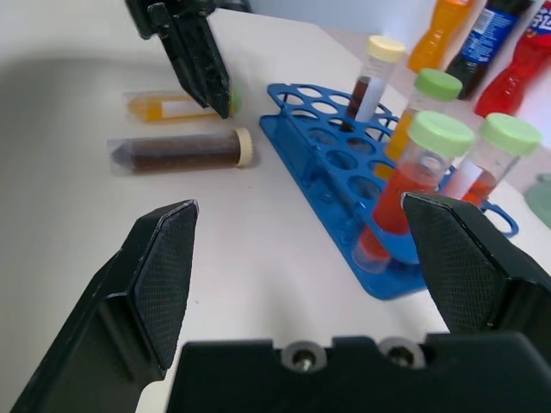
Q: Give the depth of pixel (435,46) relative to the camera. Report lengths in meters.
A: 0.646
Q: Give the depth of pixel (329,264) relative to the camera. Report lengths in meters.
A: 0.255
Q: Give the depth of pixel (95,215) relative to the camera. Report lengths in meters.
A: 0.236
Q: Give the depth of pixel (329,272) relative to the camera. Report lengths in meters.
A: 0.249
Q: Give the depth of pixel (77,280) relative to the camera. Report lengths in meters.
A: 0.198
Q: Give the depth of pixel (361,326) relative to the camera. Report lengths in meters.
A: 0.221
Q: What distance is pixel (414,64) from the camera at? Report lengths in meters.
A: 0.676
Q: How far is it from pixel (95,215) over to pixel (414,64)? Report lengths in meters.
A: 0.668
